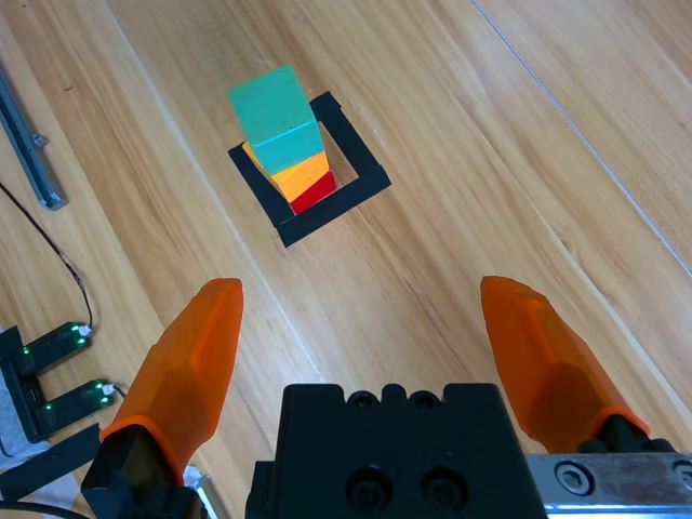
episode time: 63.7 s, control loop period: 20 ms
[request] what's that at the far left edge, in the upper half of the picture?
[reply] it's a long, dark blue-grey bar that looks like a rail, partly cut off by the edge.
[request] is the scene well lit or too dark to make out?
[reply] it's well lit and easy to make out.
[request] How far are the tower near (276, 108) and the spot at pixel (418, 477) from each other? Report lengths in centimetres.
[reply] 21.7
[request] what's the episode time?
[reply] 63.7 s
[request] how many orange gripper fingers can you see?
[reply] there are two orange gripper fingers.
